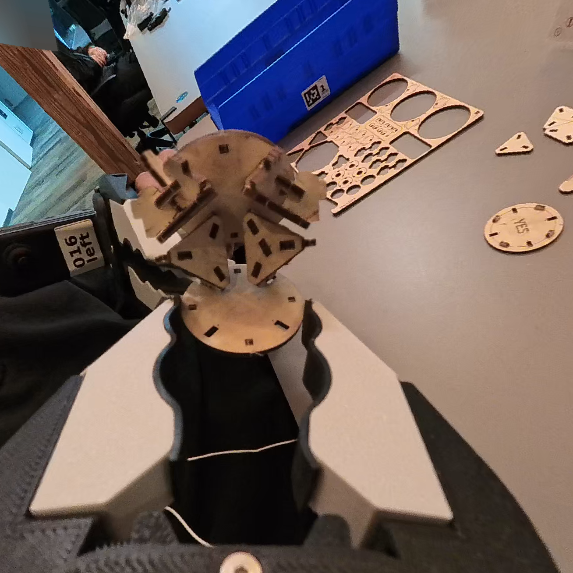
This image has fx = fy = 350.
The table located at (460, 344) is it farther from camera than the blue bin located at (296, 61)? (Y/N)
N

Which is closer to the camera if you compare point (143, 414) and point (519, 388)?
point (143, 414)

From where the camera is, is the slotted wooden disc located at (242, 321) the more distant one compared to the punched-out sheet located at (383, 139)? (Y/N)
N

At what distance from the camera does point (70, 496) appear in m? Roughly is fine.
~0.05 meters

What's the distance between point (536, 213) and the punched-out sheet located at (383, 139) in m? Roughly is fine.
~0.22 meters

